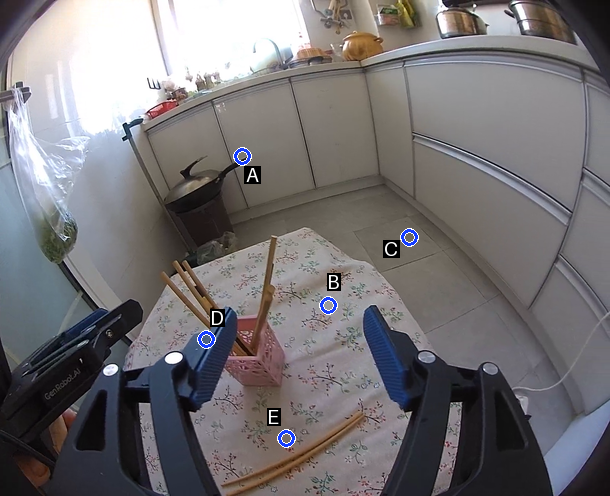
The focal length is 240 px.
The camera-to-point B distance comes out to 17.3 inches.
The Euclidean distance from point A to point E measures 47.3 inches.
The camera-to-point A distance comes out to 44.7 inches.
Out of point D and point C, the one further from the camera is point C.
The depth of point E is 10.1 inches.
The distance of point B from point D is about 14.4 inches.
